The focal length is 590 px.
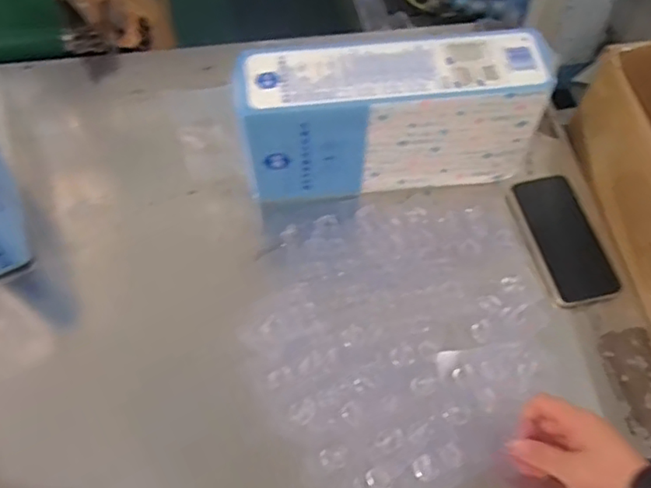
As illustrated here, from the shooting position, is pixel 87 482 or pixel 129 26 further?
pixel 129 26

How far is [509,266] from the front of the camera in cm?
65.4

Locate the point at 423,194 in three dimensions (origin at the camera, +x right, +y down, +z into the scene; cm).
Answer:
(11.9, -6.0, 71.9)

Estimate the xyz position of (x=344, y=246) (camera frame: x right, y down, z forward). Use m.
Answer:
(0.021, 0.003, 0.659)

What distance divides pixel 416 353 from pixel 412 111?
24.5 centimetres

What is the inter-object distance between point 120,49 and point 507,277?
0.616 metres

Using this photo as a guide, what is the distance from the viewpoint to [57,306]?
72.2 cm

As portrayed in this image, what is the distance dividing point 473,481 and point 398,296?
0.637 feet

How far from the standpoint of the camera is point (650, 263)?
2.040 ft

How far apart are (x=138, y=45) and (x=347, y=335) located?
0.524 metres

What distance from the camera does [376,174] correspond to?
685mm

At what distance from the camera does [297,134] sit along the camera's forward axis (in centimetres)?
60.3

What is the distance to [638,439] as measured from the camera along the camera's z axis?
1.870ft

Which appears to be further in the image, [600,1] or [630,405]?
[600,1]

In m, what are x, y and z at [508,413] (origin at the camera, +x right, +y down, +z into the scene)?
(0.176, 0.163, 0.569)

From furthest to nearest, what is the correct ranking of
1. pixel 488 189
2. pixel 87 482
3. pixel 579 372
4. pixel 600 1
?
pixel 600 1 > pixel 488 189 > pixel 579 372 > pixel 87 482

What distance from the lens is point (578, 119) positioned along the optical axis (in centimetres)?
77.7

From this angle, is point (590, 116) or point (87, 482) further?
point (590, 116)

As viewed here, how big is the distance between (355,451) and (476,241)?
0.265 metres

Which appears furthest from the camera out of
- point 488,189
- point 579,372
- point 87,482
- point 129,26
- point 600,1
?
point 600,1

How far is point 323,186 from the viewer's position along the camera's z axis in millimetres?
683

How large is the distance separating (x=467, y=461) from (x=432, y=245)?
231 mm

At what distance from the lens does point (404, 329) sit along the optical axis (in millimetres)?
616
